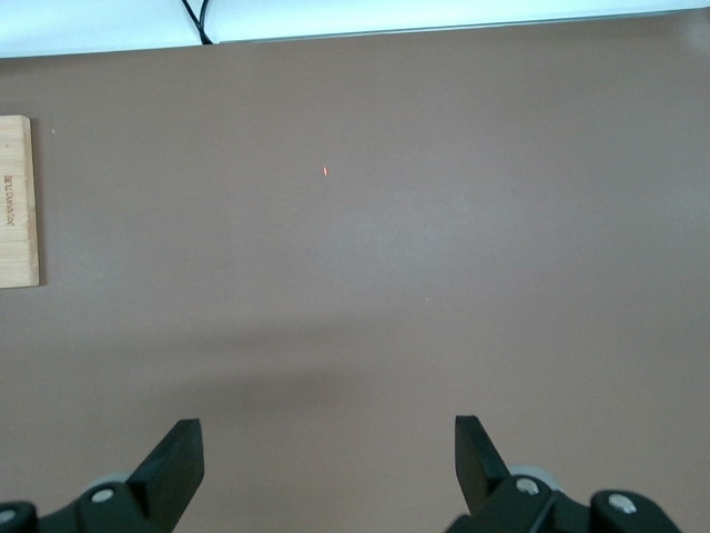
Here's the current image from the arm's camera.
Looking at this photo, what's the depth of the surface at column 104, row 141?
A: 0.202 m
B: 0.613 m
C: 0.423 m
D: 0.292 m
B
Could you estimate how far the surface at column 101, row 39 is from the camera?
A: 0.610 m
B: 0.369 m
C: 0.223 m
A
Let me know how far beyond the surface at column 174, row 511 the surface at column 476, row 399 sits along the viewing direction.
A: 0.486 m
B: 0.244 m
A
